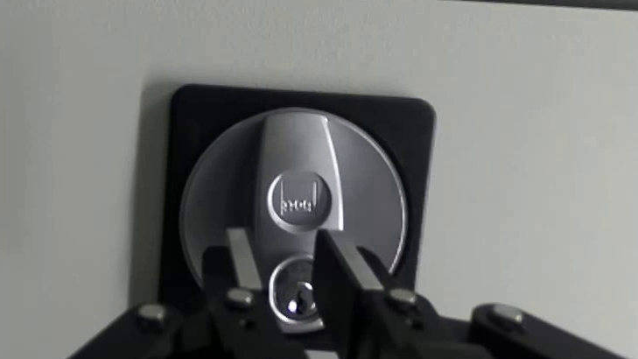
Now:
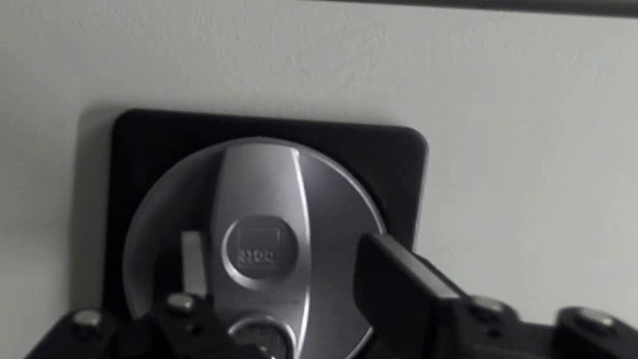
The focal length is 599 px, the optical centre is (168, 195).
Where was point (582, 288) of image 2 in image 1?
[566, 235]
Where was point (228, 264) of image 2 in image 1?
[273, 213]
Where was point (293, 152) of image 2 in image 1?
[324, 120]
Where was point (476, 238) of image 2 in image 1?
[477, 193]
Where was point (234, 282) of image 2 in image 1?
[278, 228]
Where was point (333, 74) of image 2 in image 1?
[357, 55]
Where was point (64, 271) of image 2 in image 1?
[126, 226]
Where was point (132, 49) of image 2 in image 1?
[187, 34]
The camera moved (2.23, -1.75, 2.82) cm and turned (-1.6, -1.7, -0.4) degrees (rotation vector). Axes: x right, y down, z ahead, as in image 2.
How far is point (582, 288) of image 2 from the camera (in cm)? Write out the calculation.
In image 1: (566, 235)
Lens distortion: small
With the camera's turn undone = (566, 235) rotated by (1.6, 1.7, 0.4) degrees = (591, 222)
Shift in y = 222 - 288 = -66 px
Pixels from centre = 222 - 195 = 27 px
Depth = (focal length * move down - pixels from centre * move ahead) / shift = (599 * (-1.75) - 27 * 2.82) / (-66) = (-1048.25 - 76.14) / (-66) = -1124.39 / (-66) = 17.0 cm
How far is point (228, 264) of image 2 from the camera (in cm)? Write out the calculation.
In image 1: (273, 213)
Lens distortion: small
With the camera's turn undone = (273, 213) rotated by (1.6, 1.7, 0.4) degrees = (291, 197)
Shift in y = 197 - 264 = -67 px
Pixels from centre = 197 - 195 = 2 px
Depth = (focal length * move down - pixels from centre * move ahead) / shift = (599 * (-1.75) - 2 * 2.82) / (-67) = (-1048.25 - 5.64) / (-67) = -1053.89 / (-67) = 15.7 cm
